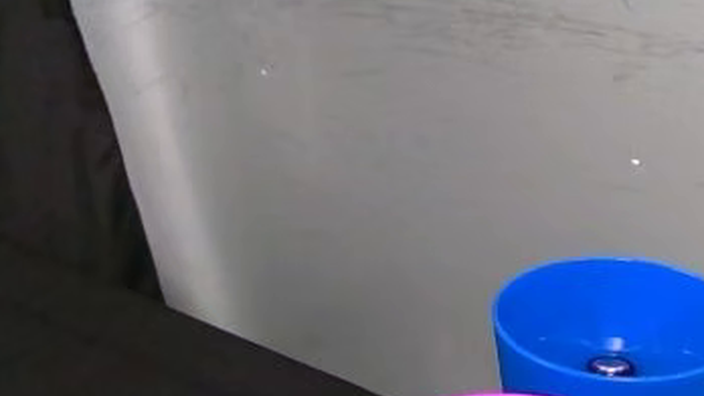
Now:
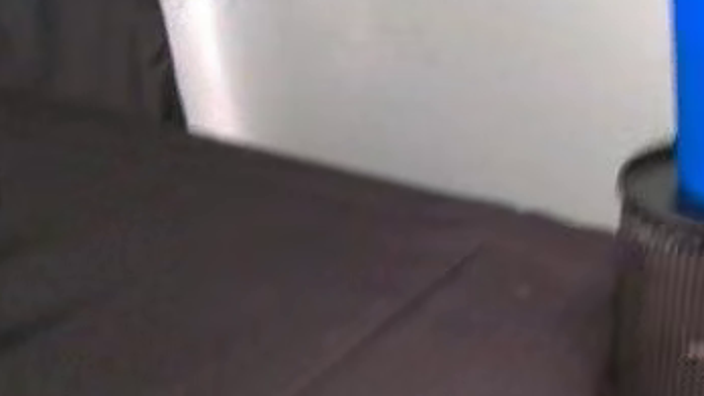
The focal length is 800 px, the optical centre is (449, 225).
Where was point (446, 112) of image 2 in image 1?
[400, 218]
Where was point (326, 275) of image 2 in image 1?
out of view
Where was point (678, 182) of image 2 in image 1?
out of view
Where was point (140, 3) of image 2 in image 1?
[85, 103]
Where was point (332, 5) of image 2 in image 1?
[282, 105]
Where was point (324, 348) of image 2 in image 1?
out of view
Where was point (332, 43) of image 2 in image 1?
[284, 142]
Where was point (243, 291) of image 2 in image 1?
out of view
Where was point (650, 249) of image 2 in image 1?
out of view
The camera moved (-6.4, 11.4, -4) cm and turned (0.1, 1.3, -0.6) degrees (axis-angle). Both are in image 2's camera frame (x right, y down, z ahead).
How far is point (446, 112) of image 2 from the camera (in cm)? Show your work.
Same point in image 1: (400, 218)
Lens distortion: small
Without the rotation = (400, 218) rotated by (-0.1, -1.3, 0.6) degrees = (382, 219)
Shift in y = 219 − 112 = 107 px
Pixels from centre = 219 − 225 = -6 px
Depth = (focal length × move down − pixels from centre × move ahead) / shift = (800 × 11.4 − (-6) × (-4)) / 107 = (9120 − 24) / 107 = 9096 / 107 = 85.0 cm
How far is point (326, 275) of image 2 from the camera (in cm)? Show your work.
Same point in image 1: out of view, so can't triangulate
Estimated depth ≈ 41.5 cm
